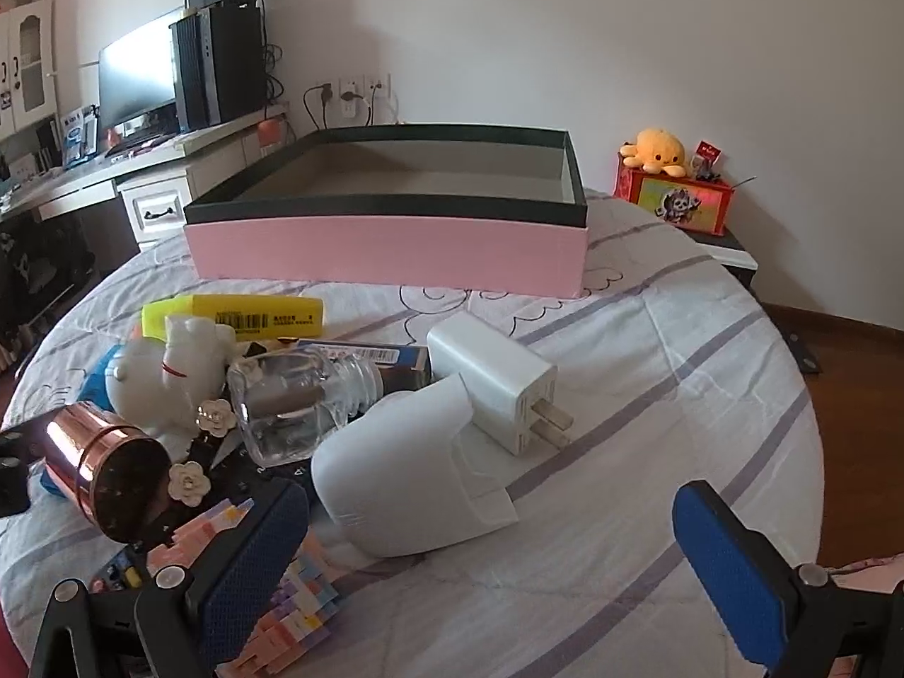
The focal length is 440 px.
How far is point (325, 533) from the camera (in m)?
0.137
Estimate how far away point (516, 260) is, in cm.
24.6
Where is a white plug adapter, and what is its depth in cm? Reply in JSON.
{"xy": [509, 385], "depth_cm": 14.9}
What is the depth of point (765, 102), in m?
1.014
